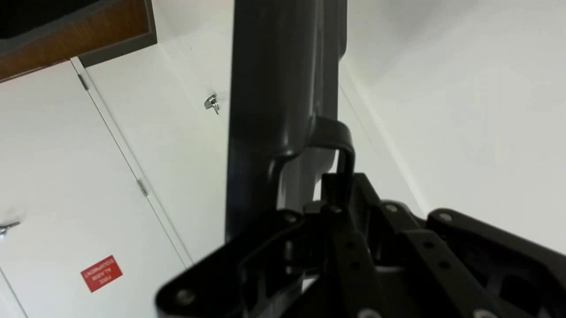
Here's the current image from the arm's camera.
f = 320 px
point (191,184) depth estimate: 2.21 m
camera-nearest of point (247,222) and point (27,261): point (247,222)
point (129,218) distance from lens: 2.09 m
